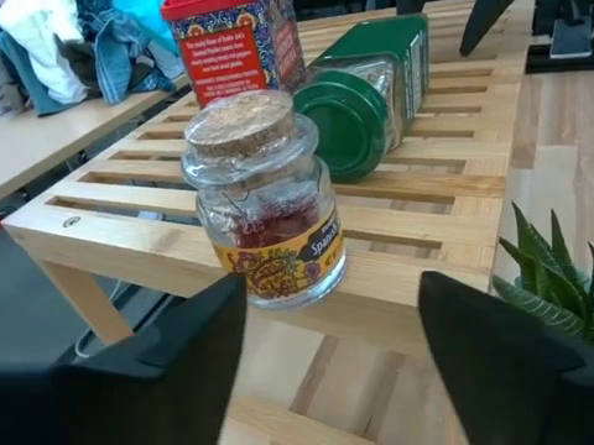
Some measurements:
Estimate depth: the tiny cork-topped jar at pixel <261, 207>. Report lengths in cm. 12.2 cm
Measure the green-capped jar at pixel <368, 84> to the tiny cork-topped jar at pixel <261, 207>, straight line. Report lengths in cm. 8.6 cm
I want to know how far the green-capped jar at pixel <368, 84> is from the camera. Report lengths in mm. 174 mm
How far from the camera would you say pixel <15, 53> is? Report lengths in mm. 1237 mm
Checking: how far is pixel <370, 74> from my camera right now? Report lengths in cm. 18.1 cm
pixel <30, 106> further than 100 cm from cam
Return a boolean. true
